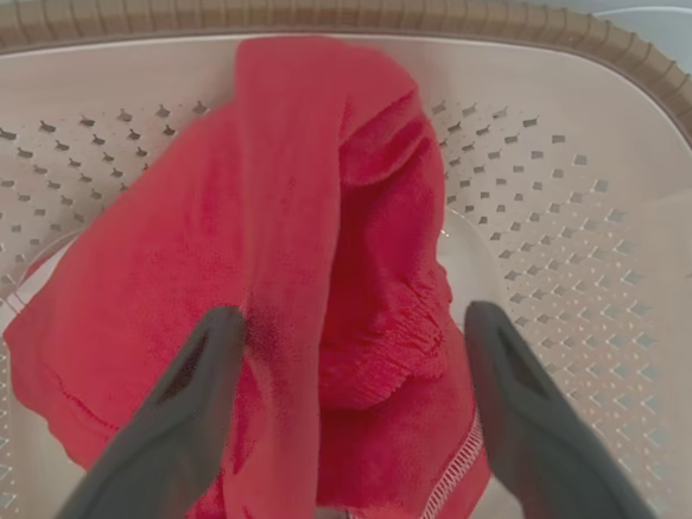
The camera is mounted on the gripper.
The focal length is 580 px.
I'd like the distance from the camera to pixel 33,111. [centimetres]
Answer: Somewhere near 17.0 centimetres.
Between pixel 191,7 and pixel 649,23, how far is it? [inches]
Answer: I get 6.3 inches.
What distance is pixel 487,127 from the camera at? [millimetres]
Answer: Its depth is about 201 millimetres.
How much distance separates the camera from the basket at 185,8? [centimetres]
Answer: Looks like 14.8 centimetres.
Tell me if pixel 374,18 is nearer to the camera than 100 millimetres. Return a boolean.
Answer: False
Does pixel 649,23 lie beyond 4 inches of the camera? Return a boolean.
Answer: True
